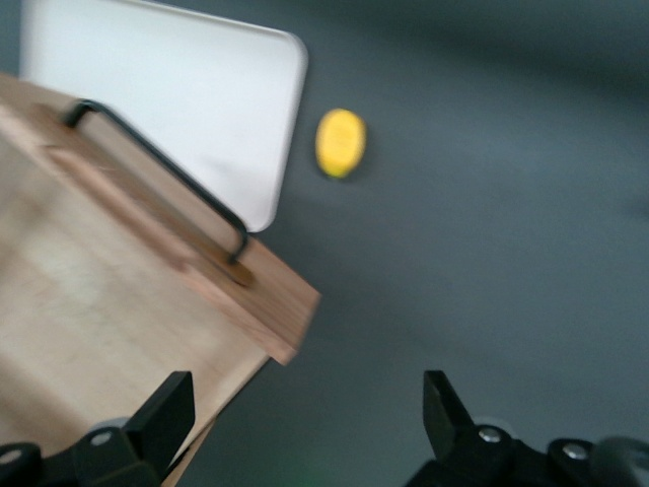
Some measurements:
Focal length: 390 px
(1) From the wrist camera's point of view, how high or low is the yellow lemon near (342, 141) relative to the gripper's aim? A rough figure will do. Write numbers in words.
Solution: up fourteen centimetres
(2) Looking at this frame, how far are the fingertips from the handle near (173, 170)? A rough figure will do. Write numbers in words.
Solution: twenty centimetres
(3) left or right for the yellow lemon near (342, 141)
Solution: right
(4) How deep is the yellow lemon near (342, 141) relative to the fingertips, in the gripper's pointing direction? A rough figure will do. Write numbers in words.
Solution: thirty-five centimetres
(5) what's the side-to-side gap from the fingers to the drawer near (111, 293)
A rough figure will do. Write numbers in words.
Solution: left twenty-one centimetres
